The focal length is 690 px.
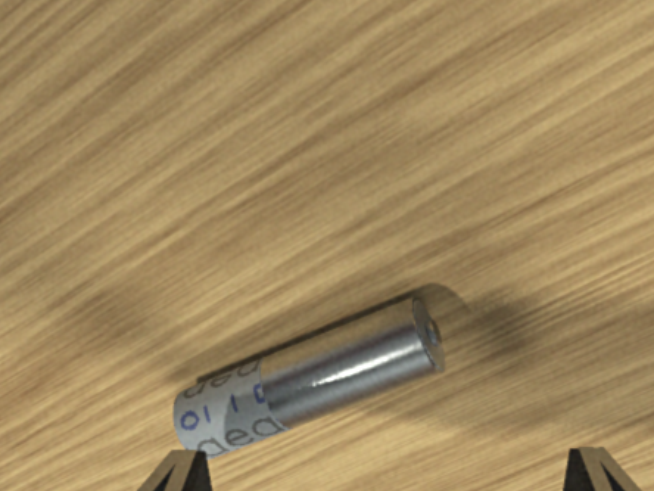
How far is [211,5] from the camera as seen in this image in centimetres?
10.2

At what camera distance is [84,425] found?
14.8cm

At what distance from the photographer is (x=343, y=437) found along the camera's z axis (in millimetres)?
144

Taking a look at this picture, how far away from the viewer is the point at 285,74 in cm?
10.6

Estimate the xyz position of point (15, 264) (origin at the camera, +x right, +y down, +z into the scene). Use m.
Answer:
(-0.055, 0.004, 0.128)

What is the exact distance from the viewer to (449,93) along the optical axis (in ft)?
0.35

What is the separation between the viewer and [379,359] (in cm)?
11.6

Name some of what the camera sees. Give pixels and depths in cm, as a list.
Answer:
- battery [311,379]: 12.0 cm

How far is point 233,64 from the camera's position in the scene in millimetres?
106

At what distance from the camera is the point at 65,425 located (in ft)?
0.49
